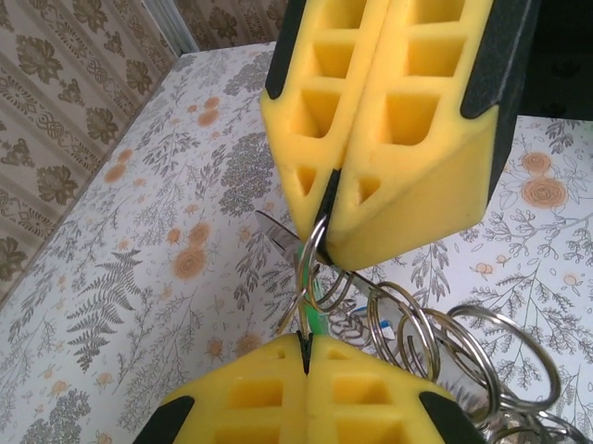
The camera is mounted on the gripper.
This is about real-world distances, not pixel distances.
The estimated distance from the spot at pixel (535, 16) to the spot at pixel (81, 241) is 0.593 metres.
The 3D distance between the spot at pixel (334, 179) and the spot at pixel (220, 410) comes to 0.047 metres.
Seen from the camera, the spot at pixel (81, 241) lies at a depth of 0.528 metres.
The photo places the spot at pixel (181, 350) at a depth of 0.382 metres.
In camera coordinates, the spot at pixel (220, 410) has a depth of 0.061 metres.
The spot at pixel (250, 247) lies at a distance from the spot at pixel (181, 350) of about 0.135 metres.
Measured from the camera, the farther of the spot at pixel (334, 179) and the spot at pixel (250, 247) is the spot at pixel (250, 247).
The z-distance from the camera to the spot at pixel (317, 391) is 0.065 metres.
